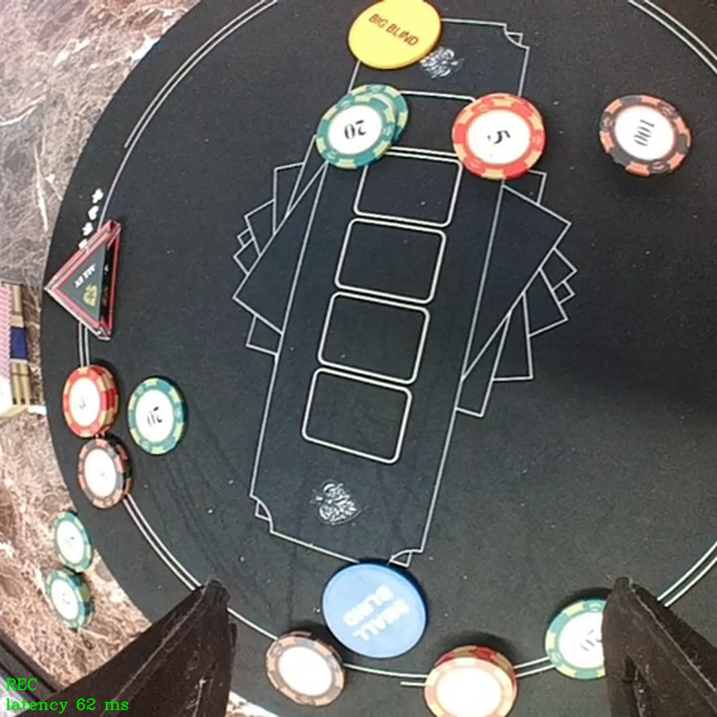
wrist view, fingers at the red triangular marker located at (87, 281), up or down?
up
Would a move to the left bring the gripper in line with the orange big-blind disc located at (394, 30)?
yes
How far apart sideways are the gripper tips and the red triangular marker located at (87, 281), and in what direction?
left by 196 mm
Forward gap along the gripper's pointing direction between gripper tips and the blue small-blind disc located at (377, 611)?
80 mm
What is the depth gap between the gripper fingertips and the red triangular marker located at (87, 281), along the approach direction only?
190 mm
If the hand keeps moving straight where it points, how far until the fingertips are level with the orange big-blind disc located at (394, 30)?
221 mm
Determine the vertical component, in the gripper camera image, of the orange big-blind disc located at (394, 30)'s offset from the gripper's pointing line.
up by 143 mm
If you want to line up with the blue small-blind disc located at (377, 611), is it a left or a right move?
left
